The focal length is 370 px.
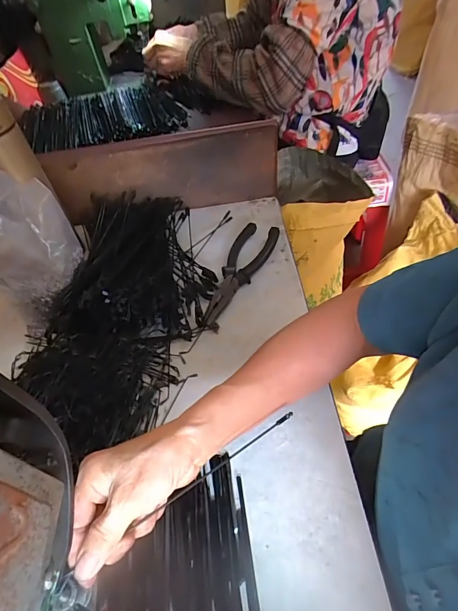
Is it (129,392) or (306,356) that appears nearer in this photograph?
(306,356)

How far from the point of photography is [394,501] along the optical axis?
276 millimetres

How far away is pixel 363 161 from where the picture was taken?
39.59 inches

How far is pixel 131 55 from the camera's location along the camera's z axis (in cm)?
100.5

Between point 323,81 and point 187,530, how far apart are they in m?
0.871

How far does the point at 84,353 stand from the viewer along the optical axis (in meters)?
0.422

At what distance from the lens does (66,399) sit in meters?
0.390

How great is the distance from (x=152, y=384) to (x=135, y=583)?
6.98 inches

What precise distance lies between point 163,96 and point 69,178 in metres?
0.441

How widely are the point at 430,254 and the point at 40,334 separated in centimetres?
85.6

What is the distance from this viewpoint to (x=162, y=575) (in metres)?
0.298

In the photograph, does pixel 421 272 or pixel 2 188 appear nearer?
pixel 421 272

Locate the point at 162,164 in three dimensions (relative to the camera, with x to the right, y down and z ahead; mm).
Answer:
(-97, -205, 542)

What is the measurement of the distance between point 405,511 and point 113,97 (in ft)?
2.837

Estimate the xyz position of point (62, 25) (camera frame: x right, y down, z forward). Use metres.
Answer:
(-0.342, -0.574, 0.761)

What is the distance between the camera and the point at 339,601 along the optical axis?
0.279 m

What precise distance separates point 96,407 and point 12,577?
23.4cm

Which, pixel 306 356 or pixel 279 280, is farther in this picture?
pixel 279 280

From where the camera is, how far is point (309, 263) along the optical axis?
650 millimetres

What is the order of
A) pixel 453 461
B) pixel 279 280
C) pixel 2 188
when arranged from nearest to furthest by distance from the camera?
1. pixel 453 461
2. pixel 2 188
3. pixel 279 280

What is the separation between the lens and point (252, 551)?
12.08 inches

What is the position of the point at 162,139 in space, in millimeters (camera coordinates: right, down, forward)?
(-94, -236, 527)

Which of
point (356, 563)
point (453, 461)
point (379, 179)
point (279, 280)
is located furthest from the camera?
point (379, 179)
